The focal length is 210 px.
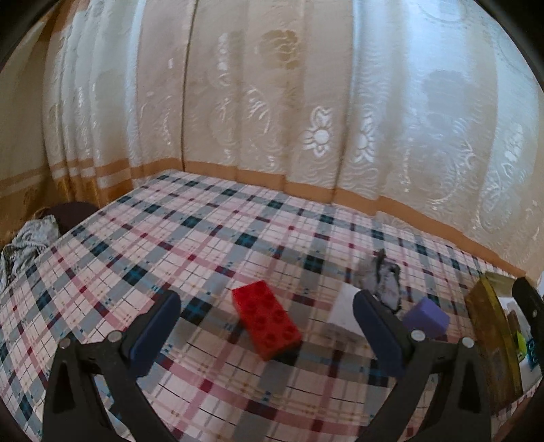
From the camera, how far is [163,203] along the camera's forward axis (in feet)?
1.008

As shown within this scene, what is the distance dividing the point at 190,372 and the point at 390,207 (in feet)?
1.249

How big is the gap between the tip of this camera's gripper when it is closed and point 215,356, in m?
0.070

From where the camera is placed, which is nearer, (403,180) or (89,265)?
(89,265)

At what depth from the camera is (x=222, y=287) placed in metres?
0.191

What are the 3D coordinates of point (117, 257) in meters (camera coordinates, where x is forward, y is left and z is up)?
(0.199, 0.176, -0.030)

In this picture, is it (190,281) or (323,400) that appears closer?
(323,400)

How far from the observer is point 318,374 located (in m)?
0.128

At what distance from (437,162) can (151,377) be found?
0.450 m

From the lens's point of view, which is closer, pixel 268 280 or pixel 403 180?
pixel 268 280

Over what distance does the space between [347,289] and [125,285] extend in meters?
0.216

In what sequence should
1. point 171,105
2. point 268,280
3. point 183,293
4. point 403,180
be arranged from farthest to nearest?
point 171,105 → point 403,180 → point 268,280 → point 183,293

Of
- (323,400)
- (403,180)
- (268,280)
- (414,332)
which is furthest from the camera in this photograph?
(403,180)

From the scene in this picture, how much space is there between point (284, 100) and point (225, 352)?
0.341m

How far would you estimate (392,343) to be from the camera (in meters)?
0.062

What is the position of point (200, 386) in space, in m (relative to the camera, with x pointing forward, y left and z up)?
(0.112, 0.047, -0.109)

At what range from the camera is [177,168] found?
42.6cm

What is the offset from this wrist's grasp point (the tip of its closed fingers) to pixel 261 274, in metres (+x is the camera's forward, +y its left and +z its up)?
(0.080, 0.004, -0.008)

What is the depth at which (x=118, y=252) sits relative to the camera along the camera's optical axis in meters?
0.206

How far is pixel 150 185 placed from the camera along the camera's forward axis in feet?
1.187

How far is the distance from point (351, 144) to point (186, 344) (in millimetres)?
326

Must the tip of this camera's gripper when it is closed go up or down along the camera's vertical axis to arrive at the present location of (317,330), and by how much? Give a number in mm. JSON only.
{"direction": "down", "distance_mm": 49}

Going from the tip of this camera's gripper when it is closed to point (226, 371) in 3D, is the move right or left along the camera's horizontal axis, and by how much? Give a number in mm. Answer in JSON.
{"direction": "left", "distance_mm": 29}

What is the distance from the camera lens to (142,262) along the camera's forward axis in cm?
20.1

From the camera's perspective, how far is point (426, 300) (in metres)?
0.142

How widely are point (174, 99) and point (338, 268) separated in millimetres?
417

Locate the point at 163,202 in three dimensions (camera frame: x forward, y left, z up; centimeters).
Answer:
(30.9, 16.8, 4.9)
